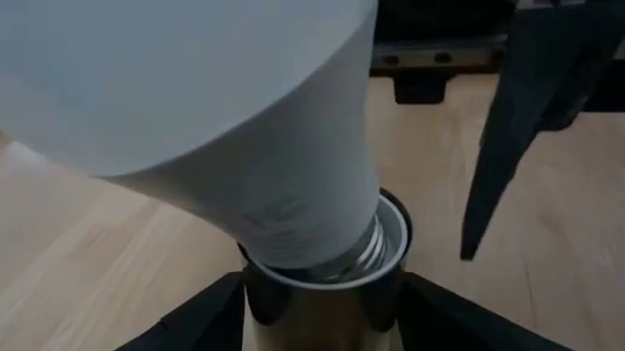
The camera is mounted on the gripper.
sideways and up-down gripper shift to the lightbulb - left 2.0 cm, then up 5.3 cm
